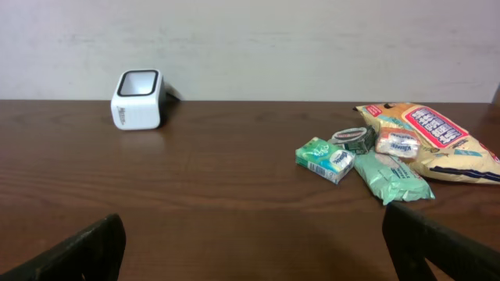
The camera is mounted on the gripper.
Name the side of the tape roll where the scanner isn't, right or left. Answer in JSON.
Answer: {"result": "right"}
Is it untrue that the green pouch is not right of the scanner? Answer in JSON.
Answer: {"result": "yes"}
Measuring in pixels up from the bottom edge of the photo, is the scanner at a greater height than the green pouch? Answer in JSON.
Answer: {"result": "yes"}
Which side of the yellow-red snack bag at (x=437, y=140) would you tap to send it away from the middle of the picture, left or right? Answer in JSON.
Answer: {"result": "left"}
